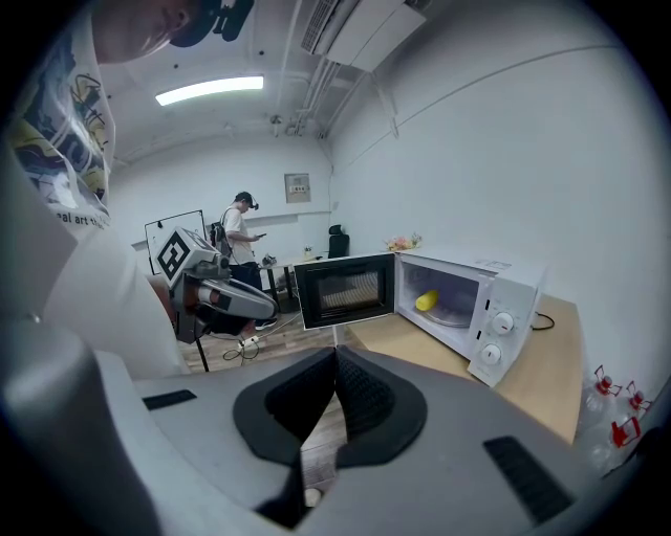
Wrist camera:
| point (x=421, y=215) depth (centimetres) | 123.6 |
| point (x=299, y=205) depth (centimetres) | 256.7 |
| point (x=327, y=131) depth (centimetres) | 231.2 |
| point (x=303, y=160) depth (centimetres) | 242.0 |
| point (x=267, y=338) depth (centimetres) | 155.4 |
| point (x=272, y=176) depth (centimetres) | 230.6 |
